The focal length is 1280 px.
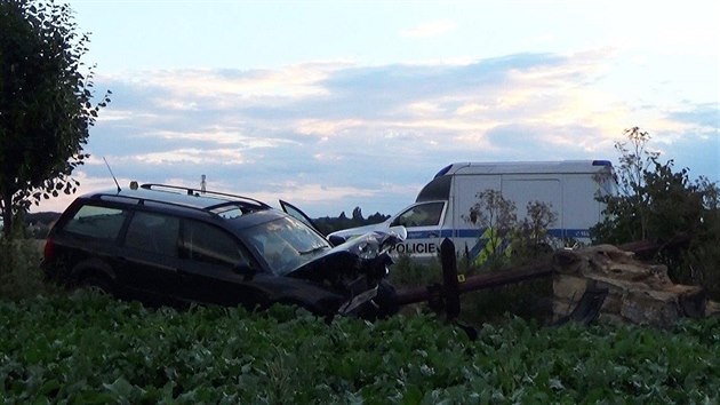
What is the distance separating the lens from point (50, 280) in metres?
13.4

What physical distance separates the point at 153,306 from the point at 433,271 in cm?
375

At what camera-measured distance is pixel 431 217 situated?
24.7 metres

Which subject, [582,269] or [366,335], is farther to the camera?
[582,269]

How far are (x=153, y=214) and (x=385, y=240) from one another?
2.61m

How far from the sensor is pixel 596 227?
16.2m

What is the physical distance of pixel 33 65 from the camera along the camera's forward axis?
1630cm

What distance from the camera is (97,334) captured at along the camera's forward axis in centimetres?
683

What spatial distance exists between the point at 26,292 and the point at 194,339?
591 cm

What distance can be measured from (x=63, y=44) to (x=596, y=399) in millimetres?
12938

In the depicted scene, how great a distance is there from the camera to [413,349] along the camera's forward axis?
6.53 metres

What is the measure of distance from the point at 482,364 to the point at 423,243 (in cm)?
1821

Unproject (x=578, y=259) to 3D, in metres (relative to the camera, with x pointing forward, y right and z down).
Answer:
(12.79, 2.18, 0.56)

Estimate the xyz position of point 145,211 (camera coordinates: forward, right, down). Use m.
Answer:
(13.93, -2.33, 0.09)

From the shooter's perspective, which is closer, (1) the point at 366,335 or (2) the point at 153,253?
(1) the point at 366,335

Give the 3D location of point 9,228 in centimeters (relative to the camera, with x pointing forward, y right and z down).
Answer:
(1585, -433, 32)

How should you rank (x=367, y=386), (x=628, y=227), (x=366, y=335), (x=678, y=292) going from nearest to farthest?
(x=367, y=386) → (x=366, y=335) → (x=678, y=292) → (x=628, y=227)

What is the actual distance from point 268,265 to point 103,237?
205cm

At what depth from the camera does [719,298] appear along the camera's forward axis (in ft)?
44.0

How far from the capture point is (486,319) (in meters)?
13.6

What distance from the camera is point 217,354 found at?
6.20m

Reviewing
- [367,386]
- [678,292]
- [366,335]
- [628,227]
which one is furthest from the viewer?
[628,227]
